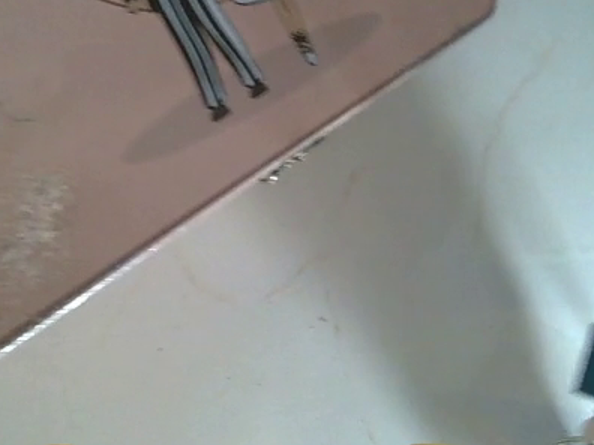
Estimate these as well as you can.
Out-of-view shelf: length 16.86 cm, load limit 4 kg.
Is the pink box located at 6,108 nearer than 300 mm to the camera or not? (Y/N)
Y
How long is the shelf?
16.86 cm
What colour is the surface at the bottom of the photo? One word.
White
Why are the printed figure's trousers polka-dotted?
They're striped, not polka-dotted.
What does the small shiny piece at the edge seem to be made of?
It seems to be made of metal.
